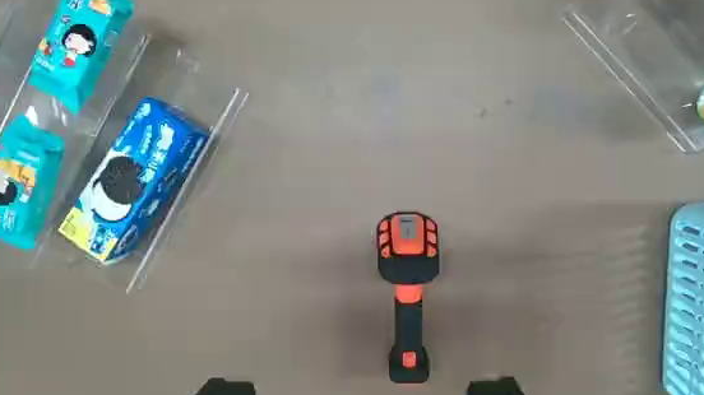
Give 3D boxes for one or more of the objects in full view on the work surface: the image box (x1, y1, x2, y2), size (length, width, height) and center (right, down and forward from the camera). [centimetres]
1. orange black power drill: [376, 212, 440, 384]; [19.5, 6.9, 8.8]; [6.8, 11.7, 57.3] cm

